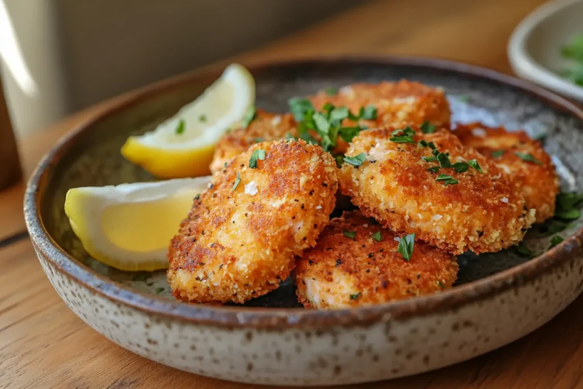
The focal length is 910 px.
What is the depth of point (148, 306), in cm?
29.1
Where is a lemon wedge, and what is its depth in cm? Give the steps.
Location: (131, 220)
Edges: (74, 232), (205, 187)
Apparent size = √((205 - 74)² + (232 - 187)²) = 139 px
True size ≈ 5.7 cm
Depth = focal length · true size / apparent size = 910 · 5.7 / 139 = 37.3 cm
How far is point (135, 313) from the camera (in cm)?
29.5
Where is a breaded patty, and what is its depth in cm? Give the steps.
Location: (432, 193)
Edges: (347, 154), (527, 228)
Apparent size = √((527 - 347)² + (228 - 154)²) = 195 px
True size ≈ 7.3 cm
Depth = focal length · true size / apparent size = 910 · 7.3 / 195 = 34.1 cm
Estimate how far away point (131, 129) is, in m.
0.452
